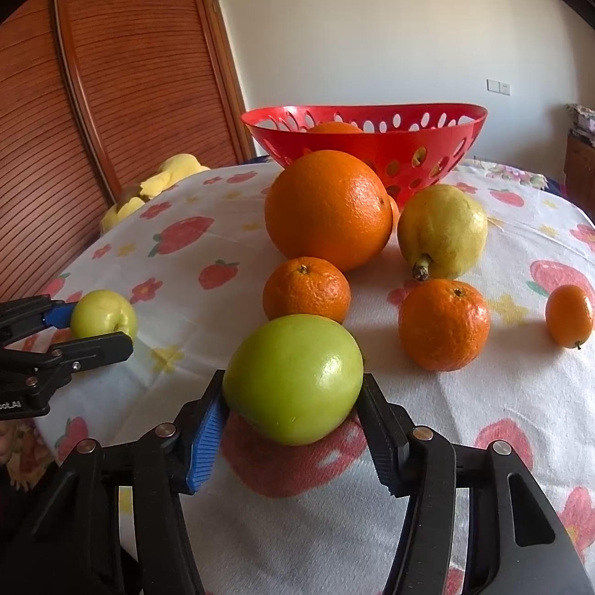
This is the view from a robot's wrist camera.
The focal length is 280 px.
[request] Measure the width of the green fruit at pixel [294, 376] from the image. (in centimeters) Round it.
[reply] 5 cm
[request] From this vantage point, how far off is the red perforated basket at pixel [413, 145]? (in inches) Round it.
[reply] 6 in
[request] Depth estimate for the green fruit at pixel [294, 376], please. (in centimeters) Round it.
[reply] 9 cm
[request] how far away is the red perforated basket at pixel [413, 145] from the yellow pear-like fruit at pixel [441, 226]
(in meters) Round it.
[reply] 0.07 m
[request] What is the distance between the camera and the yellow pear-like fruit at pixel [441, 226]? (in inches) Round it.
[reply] 5 in
